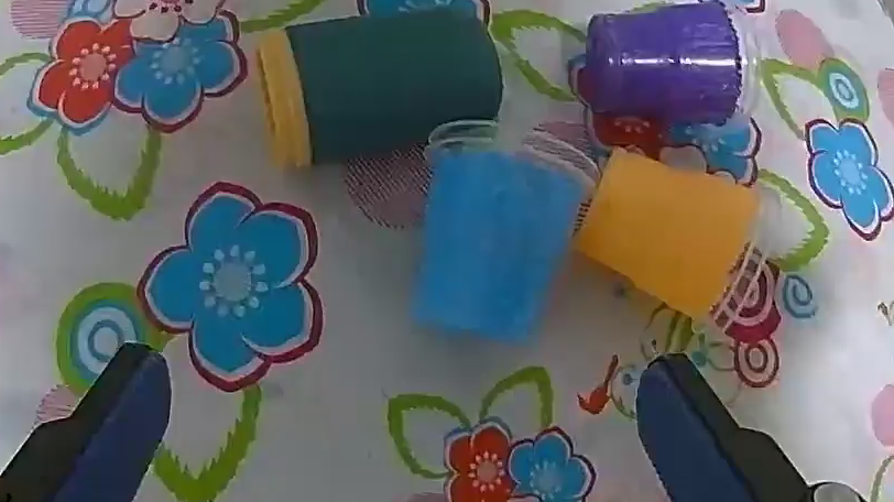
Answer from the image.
**Question:** check: width of the blue cup < 3 cm? (Y/N)
**Answer:** N.

**Question:** depth of the blue cup
Report lengths in cm. Reply in plain English.
**Answer:** 26.9 cm, roughly.

